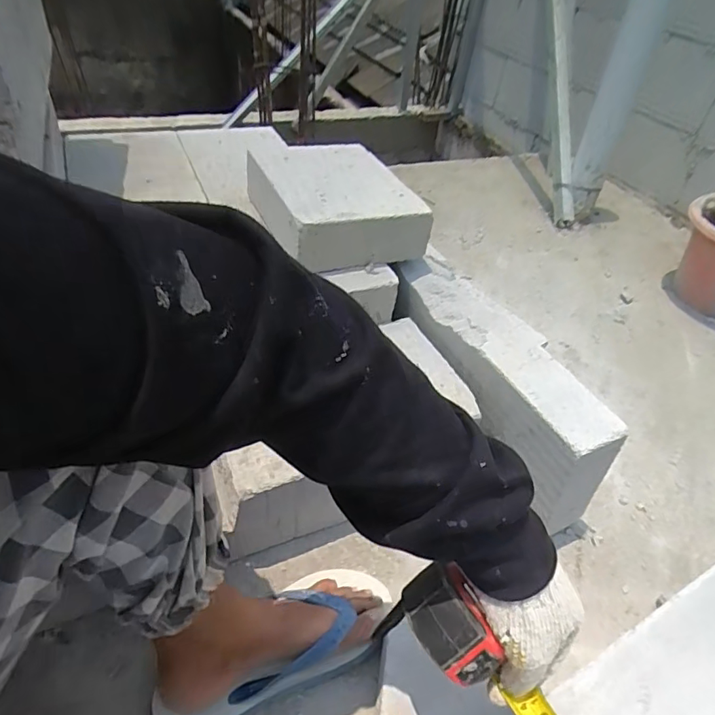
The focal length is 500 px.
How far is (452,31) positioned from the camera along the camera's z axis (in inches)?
70.76

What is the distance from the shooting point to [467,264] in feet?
3.754

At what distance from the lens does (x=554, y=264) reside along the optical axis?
1.172 metres

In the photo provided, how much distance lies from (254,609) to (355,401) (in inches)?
13.22

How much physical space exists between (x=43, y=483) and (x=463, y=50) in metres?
2.076

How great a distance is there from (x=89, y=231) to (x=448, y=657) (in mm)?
309

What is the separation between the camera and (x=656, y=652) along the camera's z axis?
42.0 centimetres

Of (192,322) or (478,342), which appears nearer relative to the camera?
(192,322)

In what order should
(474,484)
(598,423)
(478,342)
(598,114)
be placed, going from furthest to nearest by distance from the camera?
(598,114), (478,342), (598,423), (474,484)

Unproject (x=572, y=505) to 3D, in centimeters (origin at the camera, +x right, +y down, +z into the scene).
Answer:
(26.4, 18.1, 61.6)

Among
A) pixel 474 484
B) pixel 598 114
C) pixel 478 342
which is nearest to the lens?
pixel 474 484

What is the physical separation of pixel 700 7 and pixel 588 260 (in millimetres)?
651

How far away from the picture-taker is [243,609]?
0.452 meters

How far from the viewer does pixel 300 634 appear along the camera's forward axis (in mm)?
488

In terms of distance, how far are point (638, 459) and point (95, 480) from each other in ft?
2.556

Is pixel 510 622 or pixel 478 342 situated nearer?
pixel 510 622

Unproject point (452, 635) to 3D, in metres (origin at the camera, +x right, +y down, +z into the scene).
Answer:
(0.059, 0.174, 0.313)

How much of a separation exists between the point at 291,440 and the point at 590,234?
128.7 centimetres

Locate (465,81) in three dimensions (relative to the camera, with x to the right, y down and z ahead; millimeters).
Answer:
(421, -1080, 1961)

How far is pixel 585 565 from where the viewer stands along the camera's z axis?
64.5 cm

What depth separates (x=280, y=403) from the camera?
0.208 meters

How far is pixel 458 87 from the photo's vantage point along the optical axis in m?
2.015
